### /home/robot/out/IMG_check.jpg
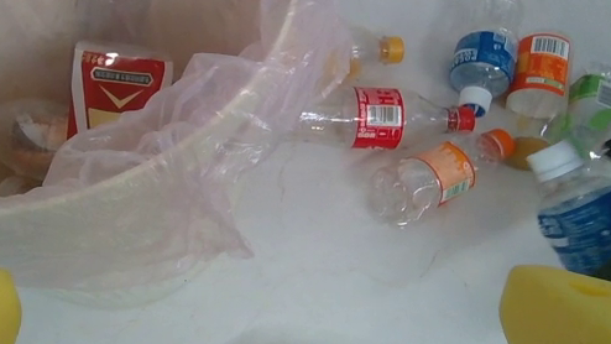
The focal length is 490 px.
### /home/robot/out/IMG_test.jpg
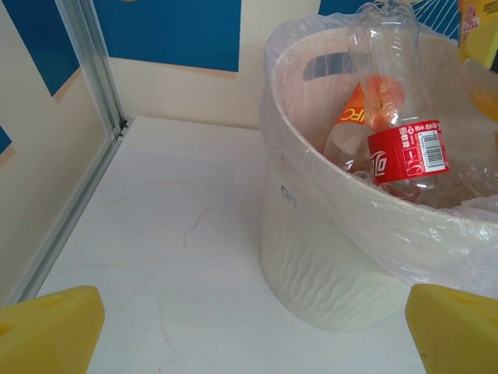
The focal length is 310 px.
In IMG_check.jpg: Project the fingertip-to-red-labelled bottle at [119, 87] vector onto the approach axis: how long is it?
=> Approx. 21.8 centimetres
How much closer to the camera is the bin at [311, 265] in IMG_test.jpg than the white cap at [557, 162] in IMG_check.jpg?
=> 4.6 centimetres
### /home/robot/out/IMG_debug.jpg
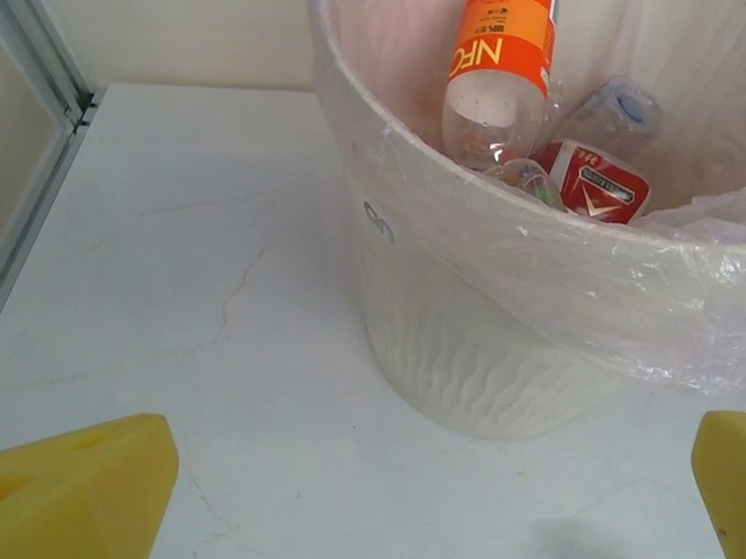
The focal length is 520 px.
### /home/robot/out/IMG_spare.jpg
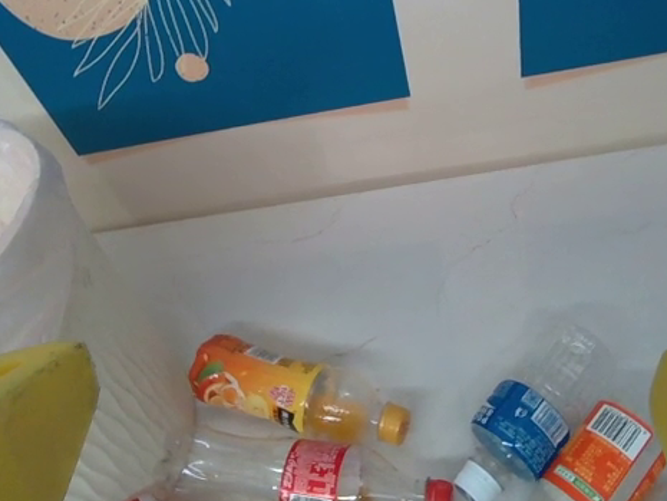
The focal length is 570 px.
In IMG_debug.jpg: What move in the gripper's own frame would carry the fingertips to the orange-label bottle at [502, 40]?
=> Right 3.8 centimetres, up 5.0 centimetres and forward 23.4 centimetres
